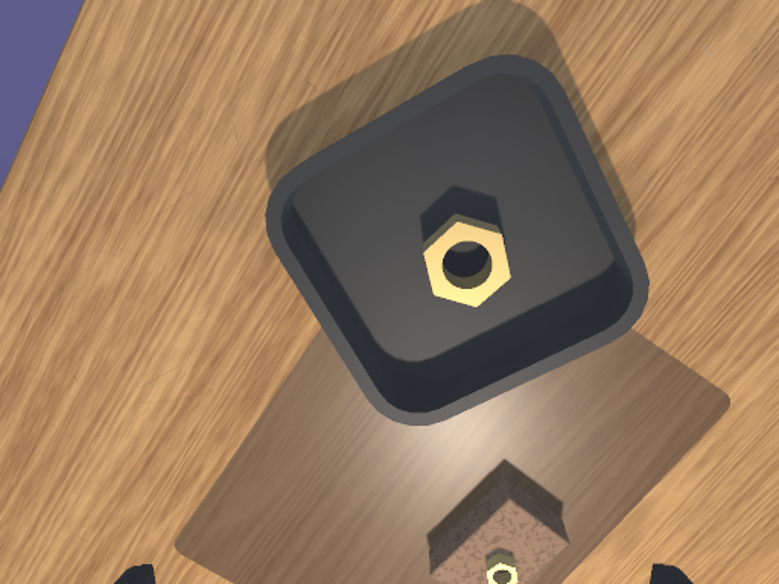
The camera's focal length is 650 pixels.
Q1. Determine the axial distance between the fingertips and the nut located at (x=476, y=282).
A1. Roughly 221 millimetres ahead of the tips.

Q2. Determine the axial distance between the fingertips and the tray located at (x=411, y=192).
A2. Roughly 236 millimetres ahead of the tips.

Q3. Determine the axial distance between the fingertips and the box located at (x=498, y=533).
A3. Roughly 210 millimetres ahead of the tips.

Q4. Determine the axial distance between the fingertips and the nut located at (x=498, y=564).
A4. Roughly 201 millimetres ahead of the tips.

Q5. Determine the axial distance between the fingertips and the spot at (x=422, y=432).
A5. Roughly 236 millimetres ahead of the tips.

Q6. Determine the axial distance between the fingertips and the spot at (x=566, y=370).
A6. Roughly 234 millimetres ahead of the tips.

